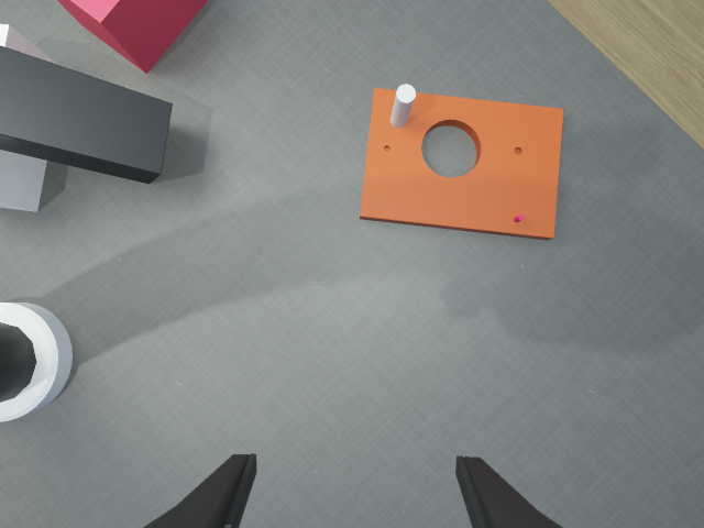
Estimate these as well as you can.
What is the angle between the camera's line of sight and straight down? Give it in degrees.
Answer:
5
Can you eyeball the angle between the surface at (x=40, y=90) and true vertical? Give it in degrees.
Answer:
56
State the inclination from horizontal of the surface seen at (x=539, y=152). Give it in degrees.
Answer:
0
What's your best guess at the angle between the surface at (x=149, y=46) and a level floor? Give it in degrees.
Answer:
90
